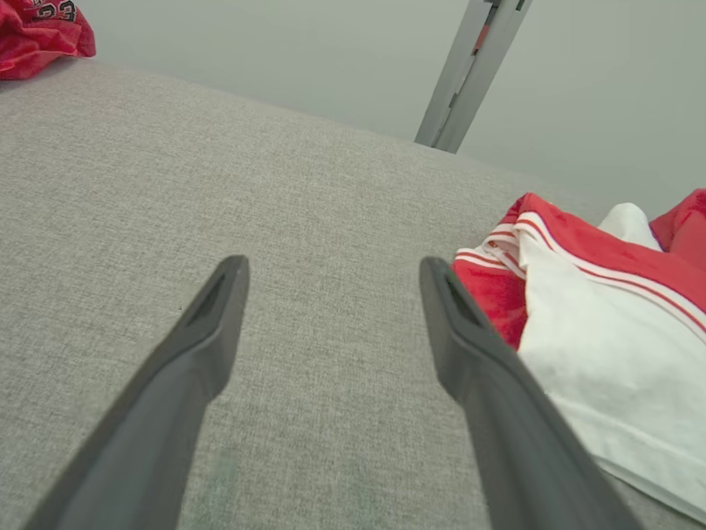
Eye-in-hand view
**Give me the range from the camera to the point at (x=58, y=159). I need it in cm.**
Depth: 23.1 centimetres.

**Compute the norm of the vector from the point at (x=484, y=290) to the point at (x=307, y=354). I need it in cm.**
~10.5 centimetres

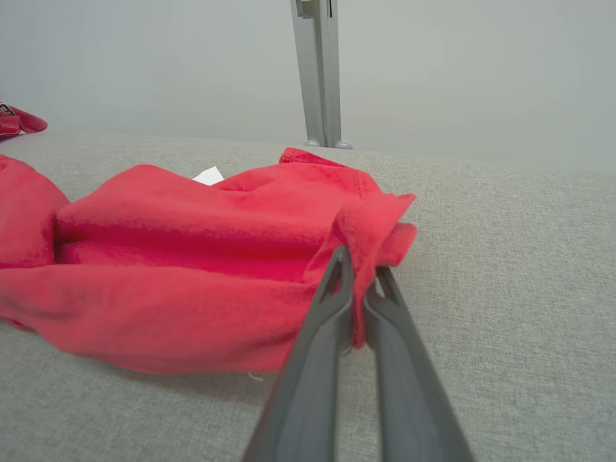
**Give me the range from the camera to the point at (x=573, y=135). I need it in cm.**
Depth: 53.2 centimetres.

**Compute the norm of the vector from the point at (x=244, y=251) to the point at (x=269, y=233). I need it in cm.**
~1.9 centimetres

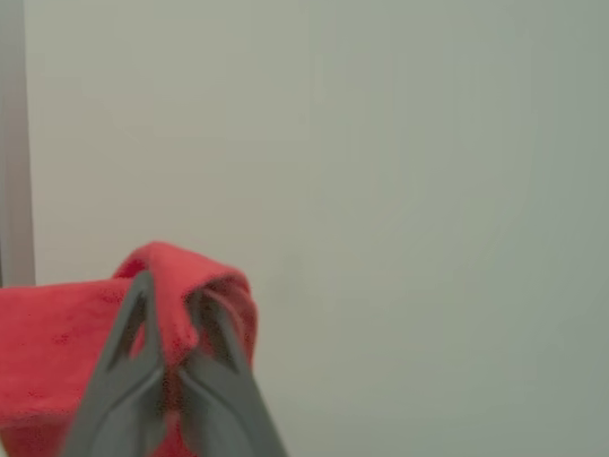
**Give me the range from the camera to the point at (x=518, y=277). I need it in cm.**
Depth: 48.9 centimetres.

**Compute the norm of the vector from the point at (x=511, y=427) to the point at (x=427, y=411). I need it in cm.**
~7.1 centimetres

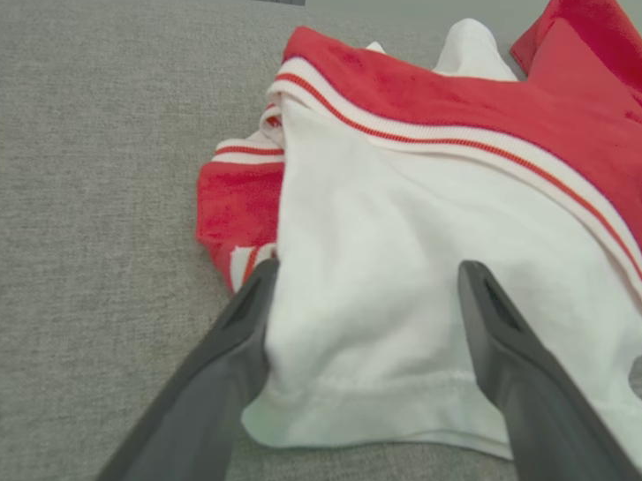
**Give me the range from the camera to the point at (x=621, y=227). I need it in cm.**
Depth: 12.7 centimetres.

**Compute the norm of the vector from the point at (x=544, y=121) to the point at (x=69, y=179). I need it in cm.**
~16.4 centimetres

